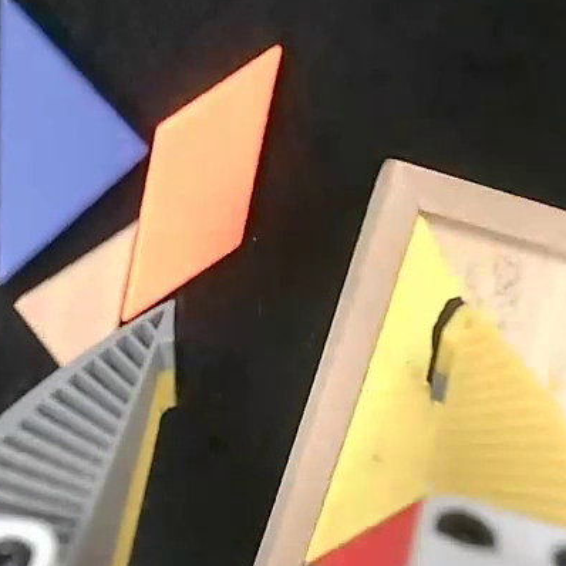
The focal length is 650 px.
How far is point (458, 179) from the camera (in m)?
0.159
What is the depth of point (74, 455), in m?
0.089
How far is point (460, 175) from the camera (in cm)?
16.3
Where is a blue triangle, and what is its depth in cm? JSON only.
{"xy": [53, 138], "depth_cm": 14.1}
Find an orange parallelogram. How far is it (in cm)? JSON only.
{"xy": [202, 182], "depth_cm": 15.3}
